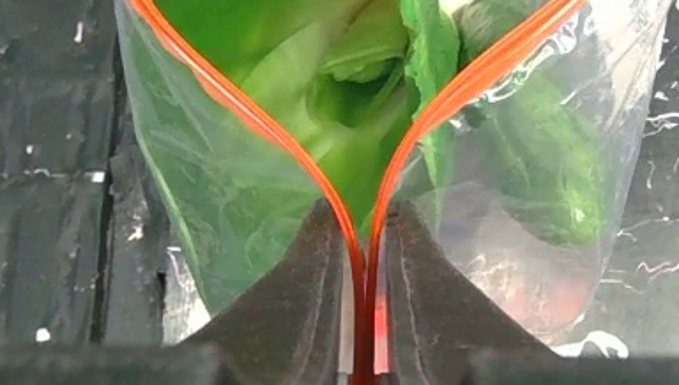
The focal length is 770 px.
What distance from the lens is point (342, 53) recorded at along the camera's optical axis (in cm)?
16.9

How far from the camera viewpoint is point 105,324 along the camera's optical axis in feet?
1.239

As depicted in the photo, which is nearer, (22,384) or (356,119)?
(22,384)

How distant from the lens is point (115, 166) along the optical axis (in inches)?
15.19

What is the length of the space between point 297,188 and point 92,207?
0.267m

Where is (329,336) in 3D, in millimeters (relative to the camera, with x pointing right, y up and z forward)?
(-1, -16, 89)

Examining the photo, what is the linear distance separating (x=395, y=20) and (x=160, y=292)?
0.245 meters

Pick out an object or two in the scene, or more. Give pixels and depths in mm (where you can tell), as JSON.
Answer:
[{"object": "bok choy", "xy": [299, 37], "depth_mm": 172}, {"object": "cucumber", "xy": [549, 152]}]

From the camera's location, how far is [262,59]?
0.171 metres

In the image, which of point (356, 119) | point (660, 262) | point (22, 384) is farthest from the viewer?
point (660, 262)

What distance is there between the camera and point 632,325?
14.05 inches

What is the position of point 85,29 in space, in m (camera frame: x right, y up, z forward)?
(-0.131, 0.085, 0.395)

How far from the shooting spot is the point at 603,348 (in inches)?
14.01

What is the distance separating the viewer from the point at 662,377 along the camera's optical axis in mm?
33

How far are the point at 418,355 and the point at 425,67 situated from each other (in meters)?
0.093

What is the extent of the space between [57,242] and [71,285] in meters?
0.022

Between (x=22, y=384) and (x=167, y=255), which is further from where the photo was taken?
(x=167, y=255)

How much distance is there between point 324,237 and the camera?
12.2cm
